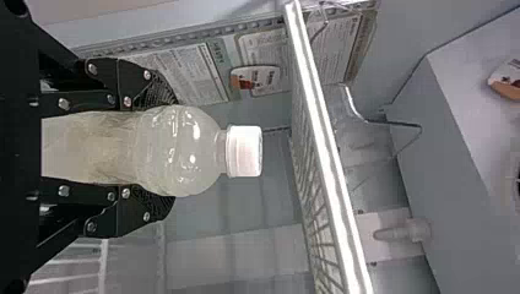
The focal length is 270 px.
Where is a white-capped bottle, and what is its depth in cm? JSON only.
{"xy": [161, 148], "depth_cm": 14.3}
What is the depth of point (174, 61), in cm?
33.1
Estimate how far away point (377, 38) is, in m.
0.338
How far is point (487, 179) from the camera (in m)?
0.306
